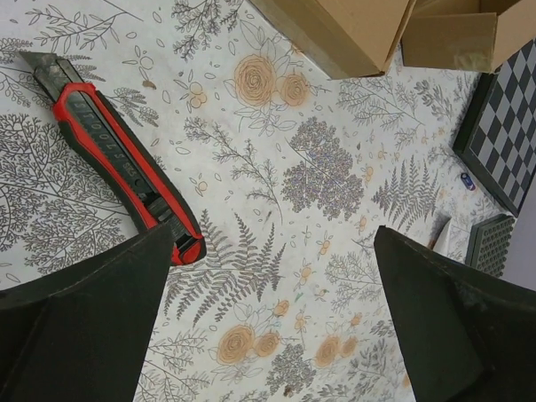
After the gripper moves 4 centimeters in its pointing direction, are the fingertips short of the point level with the red-and-black utility knife at (95,131)? Write 1 for yes and 0 for no. Answer: 1
Given that the box at (346,20) won't move, must the red-and-black utility knife at (95,131) go left or right to reach it? Answer: Right
To drag the red-and-black utility knife at (95,131) across to the box at (346,20), does it go up or down in the image? Answer: Up
